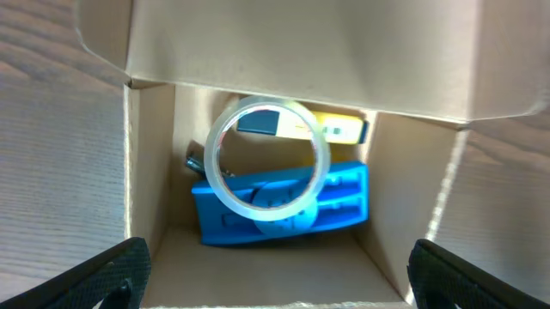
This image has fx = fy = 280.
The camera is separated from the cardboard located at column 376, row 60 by 145 millimeters.
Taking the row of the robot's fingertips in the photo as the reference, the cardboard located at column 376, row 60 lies above it.
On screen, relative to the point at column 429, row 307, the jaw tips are higher.
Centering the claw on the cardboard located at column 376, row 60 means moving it 53 millimeters right and 53 millimeters up.
